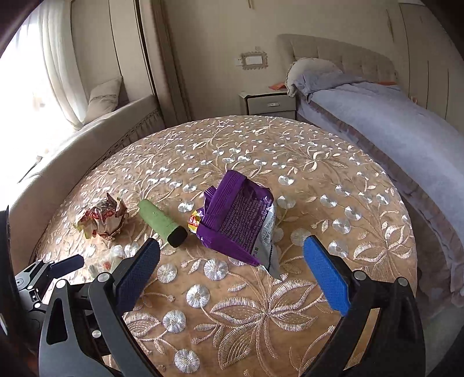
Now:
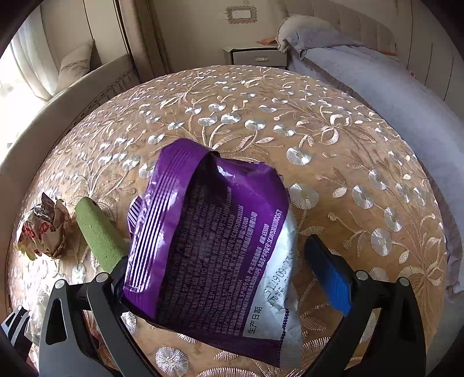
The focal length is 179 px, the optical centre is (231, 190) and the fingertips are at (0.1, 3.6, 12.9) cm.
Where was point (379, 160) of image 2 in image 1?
[347, 178]
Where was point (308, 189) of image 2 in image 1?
[289, 198]
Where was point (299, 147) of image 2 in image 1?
[287, 175]
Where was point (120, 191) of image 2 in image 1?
[169, 200]
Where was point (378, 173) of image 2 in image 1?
[343, 186]
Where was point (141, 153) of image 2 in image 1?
[182, 178]
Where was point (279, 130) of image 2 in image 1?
[275, 165]
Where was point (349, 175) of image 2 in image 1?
[319, 189]
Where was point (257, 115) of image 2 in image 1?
[262, 156]
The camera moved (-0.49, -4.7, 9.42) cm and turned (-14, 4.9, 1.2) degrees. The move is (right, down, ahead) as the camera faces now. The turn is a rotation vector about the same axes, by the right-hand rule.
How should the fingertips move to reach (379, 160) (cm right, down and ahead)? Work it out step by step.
Match in image 1: (347, 178)
Lens distortion: too large to triangulate
Depth ≈ 14.6 cm
Right of the camera ≈ 16.5 cm
Down from the camera ≈ -3.3 cm
Offset = (right, down, depth) - fingertips = (16.5, -3.3, 14.6) - (0.1, 3.6, 12.9) = (16.4, -6.9, 1.7) cm
If I closed now, would that point be between the fingertips? no
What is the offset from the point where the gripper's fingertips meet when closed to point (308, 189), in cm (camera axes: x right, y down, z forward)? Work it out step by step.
Match in image 1: (289, 198)
Lens distortion: small
With the camera's turn undone = (289, 198) rotated by (14, -4.9, -1.2) degrees = (273, 153)
Shift in y = 153 - 189 = -36 px
Pixels from centre = 153 - 190 = -37 px
Depth = (focal length * move down - pixels from centre * move ahead) / shift = (179 * (-4.7) - (-37) * 9.42) / (-36) = (-841.3 - (-348.54)) / (-36) = -492.76 / (-36) = 13.7 cm
Right of the camera ≈ 6.3 cm
Down from the camera ≈ -0.1 cm
Offset = (right, down, depth) - fingertips = (6.3, -0.1, 13.7) - (0.1, 3.6, 12.9) = (6.2, -3.7, 0.8) cm
If I closed now, would that point be between the fingertips? no
